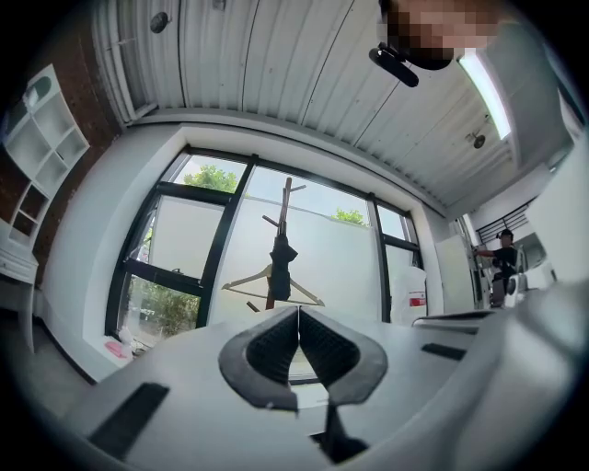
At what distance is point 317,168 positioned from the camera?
5.338ft

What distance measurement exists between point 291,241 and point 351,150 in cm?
131.1

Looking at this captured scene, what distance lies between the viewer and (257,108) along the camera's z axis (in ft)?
3.990

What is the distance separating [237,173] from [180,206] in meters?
0.722

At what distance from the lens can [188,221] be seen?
112.9 centimetres

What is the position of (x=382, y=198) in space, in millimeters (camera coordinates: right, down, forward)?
(1323, -569, 1904)

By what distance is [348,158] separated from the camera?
1.525 metres

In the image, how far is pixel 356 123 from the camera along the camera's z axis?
1256 millimetres

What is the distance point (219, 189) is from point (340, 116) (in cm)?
155.2

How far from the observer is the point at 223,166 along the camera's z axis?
4.778ft

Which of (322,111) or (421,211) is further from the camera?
(421,211)

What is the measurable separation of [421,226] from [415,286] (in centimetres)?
161.3

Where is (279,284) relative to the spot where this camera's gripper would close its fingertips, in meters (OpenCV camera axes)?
(-0.068, 0.123, 0.363)

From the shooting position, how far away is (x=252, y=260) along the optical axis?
1.144 m

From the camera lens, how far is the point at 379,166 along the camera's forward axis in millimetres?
1555

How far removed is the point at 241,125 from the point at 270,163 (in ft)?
1.811

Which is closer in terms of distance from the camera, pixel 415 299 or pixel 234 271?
pixel 415 299

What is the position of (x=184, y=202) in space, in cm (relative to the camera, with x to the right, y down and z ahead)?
(-113.2, -32.8, 116.7)

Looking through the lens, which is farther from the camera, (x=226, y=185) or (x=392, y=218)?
(x=392, y=218)

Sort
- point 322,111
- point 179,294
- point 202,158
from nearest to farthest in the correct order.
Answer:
1. point 179,294
2. point 322,111
3. point 202,158

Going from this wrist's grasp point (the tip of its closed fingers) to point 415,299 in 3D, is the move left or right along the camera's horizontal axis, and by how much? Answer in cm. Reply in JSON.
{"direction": "right", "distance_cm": 80.5}

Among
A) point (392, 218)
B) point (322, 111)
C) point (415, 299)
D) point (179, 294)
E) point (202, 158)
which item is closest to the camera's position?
point (415, 299)

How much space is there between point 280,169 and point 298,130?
0.509 m

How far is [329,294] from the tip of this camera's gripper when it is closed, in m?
1.261

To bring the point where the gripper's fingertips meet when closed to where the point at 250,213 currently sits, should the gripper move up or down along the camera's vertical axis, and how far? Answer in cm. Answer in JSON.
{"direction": "up", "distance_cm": 26.0}

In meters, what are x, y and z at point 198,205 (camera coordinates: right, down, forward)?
(-0.973, -0.294, 1.199)

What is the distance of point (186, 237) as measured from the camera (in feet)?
3.543
